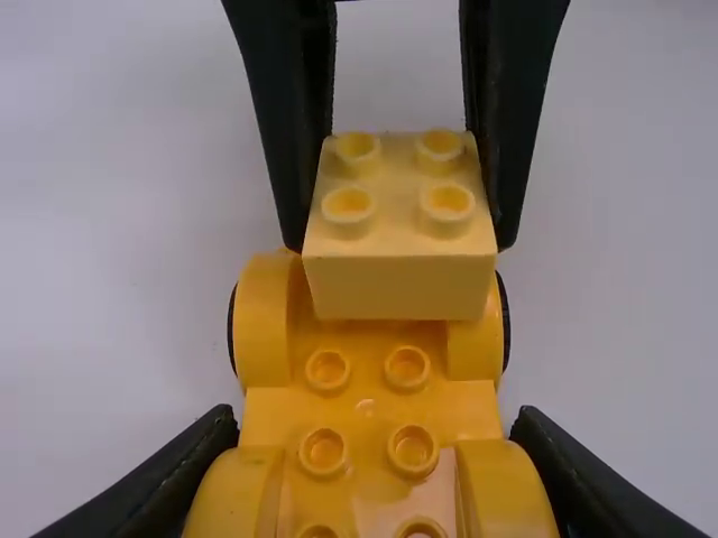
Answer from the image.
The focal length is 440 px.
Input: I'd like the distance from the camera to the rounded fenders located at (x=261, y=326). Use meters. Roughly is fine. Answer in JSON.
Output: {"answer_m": 0.09}
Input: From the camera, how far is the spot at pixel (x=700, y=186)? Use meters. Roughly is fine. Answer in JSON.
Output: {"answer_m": 0.15}
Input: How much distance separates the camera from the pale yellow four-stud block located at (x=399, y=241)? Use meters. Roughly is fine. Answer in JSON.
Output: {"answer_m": 0.08}
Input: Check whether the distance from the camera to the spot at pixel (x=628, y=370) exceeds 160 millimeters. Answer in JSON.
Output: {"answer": false}
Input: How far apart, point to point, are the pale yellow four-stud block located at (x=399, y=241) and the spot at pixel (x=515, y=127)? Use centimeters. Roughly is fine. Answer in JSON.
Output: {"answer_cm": 3}
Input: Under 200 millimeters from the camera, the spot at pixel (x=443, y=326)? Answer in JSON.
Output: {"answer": true}
